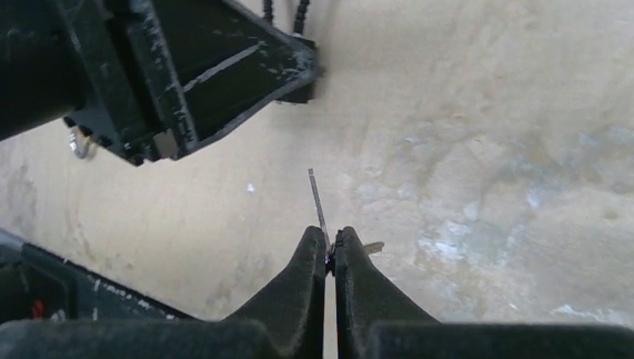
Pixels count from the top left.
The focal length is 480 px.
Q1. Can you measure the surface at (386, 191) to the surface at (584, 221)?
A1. Approximately 8.4 cm.

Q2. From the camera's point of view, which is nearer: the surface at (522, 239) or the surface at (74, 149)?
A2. The surface at (522, 239), it seems.

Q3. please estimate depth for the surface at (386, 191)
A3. It's about 22.3 cm away.

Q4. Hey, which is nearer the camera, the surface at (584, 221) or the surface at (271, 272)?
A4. I'd say the surface at (584, 221).

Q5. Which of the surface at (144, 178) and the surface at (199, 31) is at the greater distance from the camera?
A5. It's the surface at (144, 178).

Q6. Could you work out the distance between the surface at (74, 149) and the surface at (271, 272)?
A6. roughly 23.9 cm

